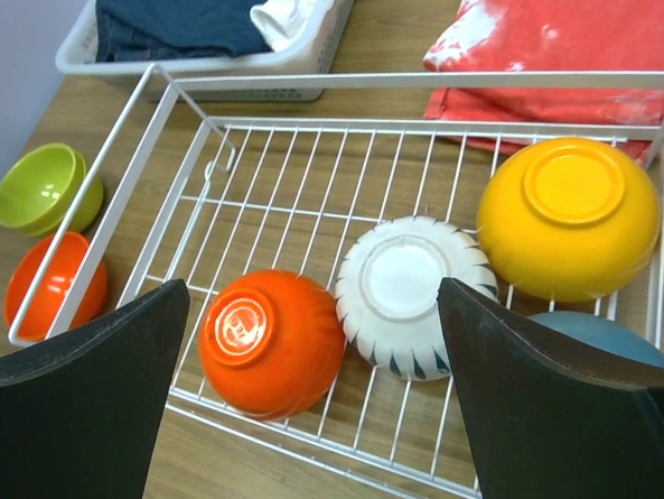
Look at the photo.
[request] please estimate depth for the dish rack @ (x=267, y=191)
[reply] About 46.1 centimeters
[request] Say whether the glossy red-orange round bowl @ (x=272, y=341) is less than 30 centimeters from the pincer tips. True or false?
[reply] True
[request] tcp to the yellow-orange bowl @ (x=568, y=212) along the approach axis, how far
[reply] About 8.7 centimeters
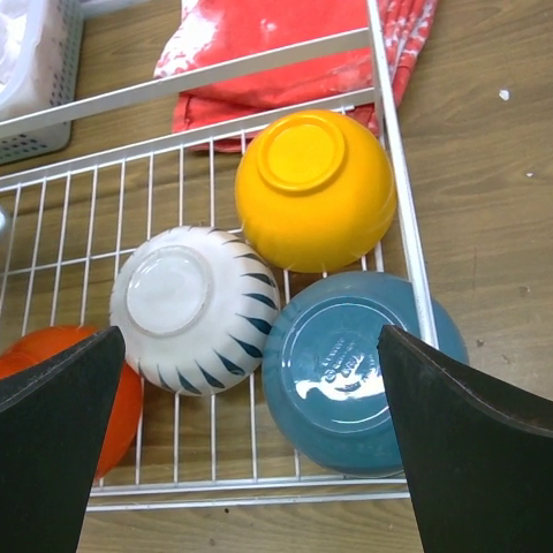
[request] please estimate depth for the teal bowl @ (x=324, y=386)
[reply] About 22.8 centimeters
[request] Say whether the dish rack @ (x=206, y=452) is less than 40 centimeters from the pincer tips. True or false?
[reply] True
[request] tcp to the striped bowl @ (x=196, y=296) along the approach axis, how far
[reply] About 7.9 centimeters
